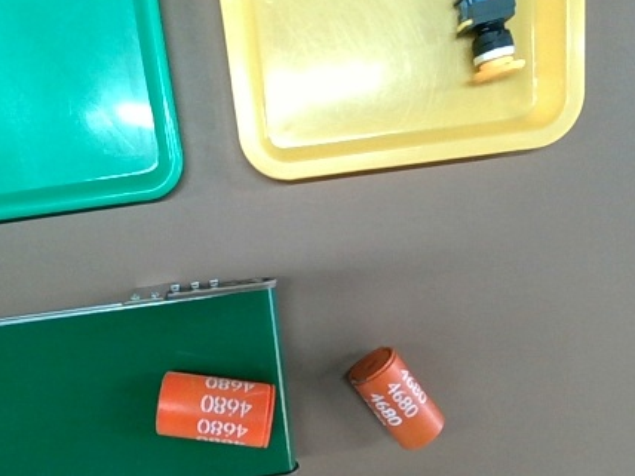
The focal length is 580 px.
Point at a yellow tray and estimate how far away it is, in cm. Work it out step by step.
Location: (352, 65)
Opposite edges: (230, 67), (583, 67)
Size in pixels = 583 − 230 = 353 px
Real size ≈ 26.8 cm
Distance from the camera = focal length × real size ÷ size in pixels = 580 × 26.8 ÷ 353 = 44.0 cm
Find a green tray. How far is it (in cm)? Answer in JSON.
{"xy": [12, 97], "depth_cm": 45.6}
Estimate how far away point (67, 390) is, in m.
0.440
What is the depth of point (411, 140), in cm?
45.5
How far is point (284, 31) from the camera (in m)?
0.445
